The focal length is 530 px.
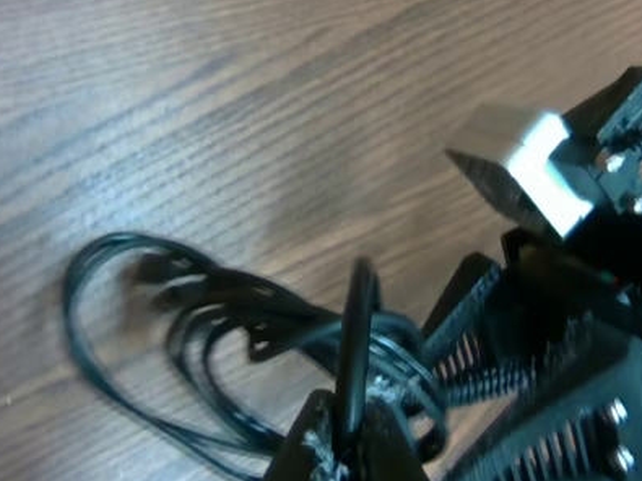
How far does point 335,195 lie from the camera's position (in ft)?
1.101

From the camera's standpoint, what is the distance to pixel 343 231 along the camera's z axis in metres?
0.337

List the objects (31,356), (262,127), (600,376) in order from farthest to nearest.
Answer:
(262,127) > (31,356) > (600,376)

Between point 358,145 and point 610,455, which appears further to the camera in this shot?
point 358,145

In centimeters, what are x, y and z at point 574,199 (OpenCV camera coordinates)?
(7.9, -1.3, 15.9)

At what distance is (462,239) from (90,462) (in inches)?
10.55

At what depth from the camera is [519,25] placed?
1.372 ft

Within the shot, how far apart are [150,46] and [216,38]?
0.038m

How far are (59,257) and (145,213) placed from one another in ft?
0.150

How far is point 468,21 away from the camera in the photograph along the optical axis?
393 millimetres

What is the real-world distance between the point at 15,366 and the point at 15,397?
0.014 meters

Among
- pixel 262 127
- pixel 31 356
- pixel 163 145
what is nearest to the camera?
pixel 31 356

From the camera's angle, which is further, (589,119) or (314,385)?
(314,385)

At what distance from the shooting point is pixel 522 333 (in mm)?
220

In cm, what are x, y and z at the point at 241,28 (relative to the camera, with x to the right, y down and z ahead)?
(-4.6, -12.5, 31.2)

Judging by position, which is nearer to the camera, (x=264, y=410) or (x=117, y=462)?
(x=117, y=462)

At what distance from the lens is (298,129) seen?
1.068 feet

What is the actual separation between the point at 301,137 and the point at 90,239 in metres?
0.133

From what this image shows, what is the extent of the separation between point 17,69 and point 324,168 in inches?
6.65

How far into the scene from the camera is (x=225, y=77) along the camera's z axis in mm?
306

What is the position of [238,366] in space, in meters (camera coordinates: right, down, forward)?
(-0.046, 0.071, 0.303)

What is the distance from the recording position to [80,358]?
26.8cm

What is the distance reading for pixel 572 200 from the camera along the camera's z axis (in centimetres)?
15.9
